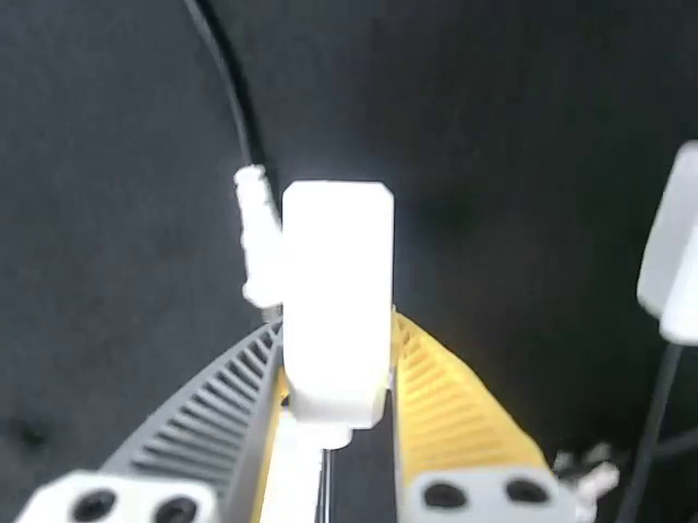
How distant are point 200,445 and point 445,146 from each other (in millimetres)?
96

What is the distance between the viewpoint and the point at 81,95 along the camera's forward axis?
13.3 cm

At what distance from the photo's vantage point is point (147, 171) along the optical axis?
140 mm

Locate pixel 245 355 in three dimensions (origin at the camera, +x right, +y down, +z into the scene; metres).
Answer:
(-0.021, 0.023, 0.112)

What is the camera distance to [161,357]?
165mm

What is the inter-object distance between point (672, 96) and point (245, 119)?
112 mm

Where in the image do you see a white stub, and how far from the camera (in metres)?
(253, 223), 0.133 metres

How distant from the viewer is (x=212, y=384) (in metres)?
0.101

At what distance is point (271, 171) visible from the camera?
0.139 m

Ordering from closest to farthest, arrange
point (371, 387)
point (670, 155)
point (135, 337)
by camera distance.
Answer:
point (371, 387) → point (670, 155) → point (135, 337)

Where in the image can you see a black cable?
(224, 76)

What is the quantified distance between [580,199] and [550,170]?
0.013 m

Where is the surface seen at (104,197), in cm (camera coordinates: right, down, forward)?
(-6.7, -1.7, 14.4)

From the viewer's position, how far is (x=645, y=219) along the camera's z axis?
142 mm

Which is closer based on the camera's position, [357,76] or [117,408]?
[357,76]

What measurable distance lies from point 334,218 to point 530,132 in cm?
6.7

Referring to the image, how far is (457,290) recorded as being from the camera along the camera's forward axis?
153 mm

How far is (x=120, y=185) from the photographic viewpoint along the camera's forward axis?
142 millimetres

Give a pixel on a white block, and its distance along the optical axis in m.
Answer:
(339, 274), 0.104 m

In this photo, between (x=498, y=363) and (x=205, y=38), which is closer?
(x=205, y=38)
